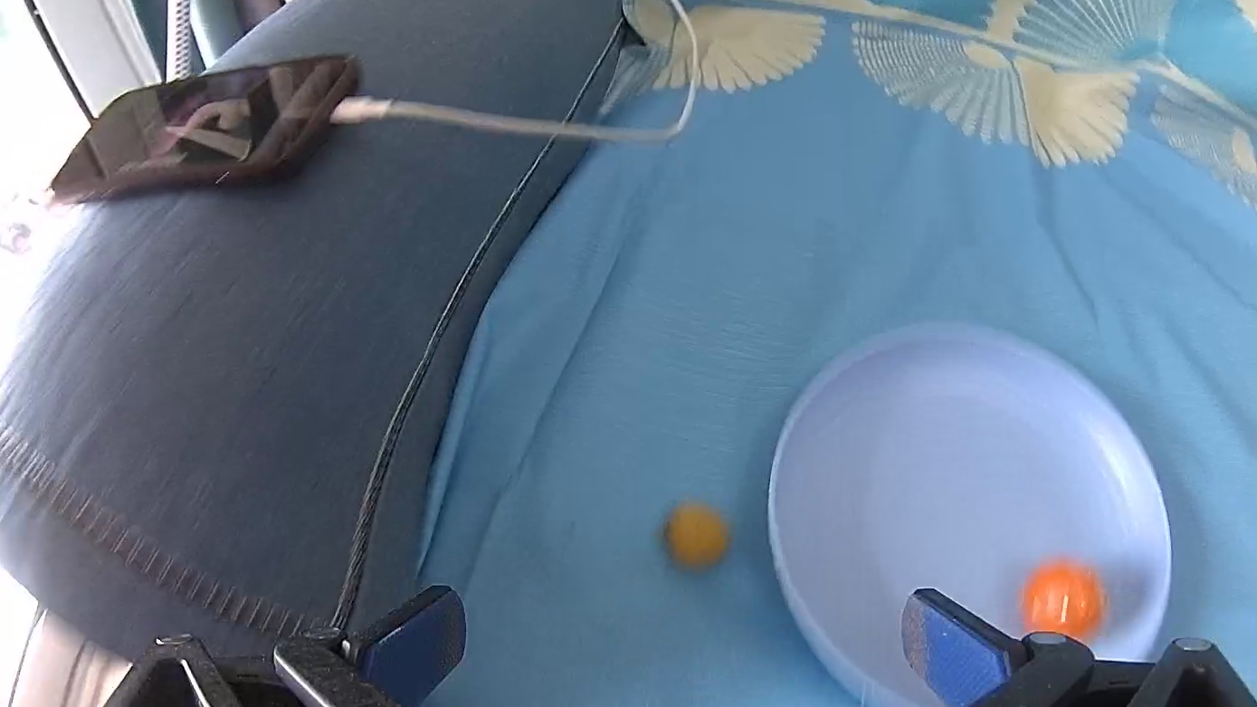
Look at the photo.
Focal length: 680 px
- To shift a digital zoom from framing the yellow fruit at (699, 535) to framing the phone, which horizontal direction must the view pan in the image, right or left?
- Left
- Excluding the object nearer the right edge of the view, which one remains, the phone or the yellow fruit at (699, 535)?
- The phone
